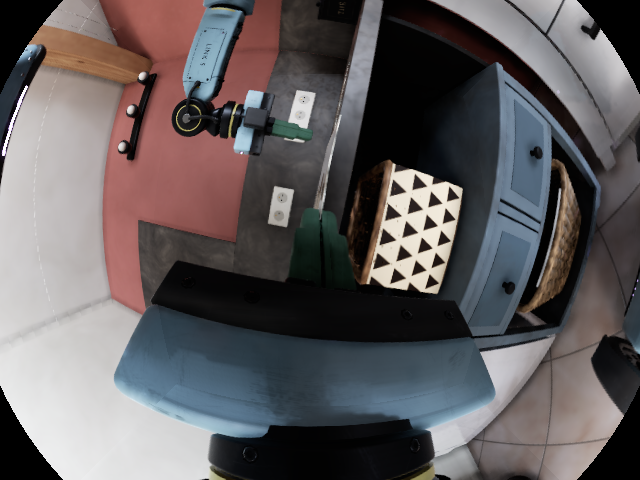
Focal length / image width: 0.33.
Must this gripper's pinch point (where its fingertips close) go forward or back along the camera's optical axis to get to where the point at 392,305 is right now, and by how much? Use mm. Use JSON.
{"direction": "back", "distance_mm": 85}

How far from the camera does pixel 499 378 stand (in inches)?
12.99

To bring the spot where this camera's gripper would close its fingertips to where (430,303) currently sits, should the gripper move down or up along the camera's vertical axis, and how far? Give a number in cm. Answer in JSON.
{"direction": "down", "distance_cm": 3.8}

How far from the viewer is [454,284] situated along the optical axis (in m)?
0.29

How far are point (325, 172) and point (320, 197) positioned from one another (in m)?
0.02

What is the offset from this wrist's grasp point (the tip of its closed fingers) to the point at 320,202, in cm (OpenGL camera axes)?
(0.2, 1.4, 0.2)

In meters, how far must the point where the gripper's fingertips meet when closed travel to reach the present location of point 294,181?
0.68

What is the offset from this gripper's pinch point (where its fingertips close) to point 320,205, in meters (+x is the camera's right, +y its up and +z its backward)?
(0.002, 0.011, 0.005)

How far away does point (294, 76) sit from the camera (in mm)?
692

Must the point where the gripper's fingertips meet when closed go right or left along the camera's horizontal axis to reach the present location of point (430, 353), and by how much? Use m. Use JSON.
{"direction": "right", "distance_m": 0.035}

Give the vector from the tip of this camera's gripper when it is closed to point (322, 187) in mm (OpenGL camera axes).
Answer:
(4, 25, -1)

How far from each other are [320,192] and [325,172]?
18 mm

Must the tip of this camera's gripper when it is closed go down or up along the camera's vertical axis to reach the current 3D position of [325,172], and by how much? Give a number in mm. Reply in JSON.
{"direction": "up", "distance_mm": 36}

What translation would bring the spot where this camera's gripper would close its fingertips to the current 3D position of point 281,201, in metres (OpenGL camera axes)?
(-0.147, 0.135, -0.648)

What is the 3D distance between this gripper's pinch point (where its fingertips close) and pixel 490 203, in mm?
262

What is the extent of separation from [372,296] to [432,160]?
0.47 meters

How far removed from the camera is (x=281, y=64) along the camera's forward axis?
0.68 metres

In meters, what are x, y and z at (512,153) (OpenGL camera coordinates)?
(0.304, 0.137, -0.216)

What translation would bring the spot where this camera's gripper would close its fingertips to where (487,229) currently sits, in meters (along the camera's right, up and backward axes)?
(0.241, 0.002, -0.084)

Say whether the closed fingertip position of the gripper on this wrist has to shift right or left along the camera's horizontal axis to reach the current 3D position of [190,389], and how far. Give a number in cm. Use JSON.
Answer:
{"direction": "left", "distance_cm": 2.5}
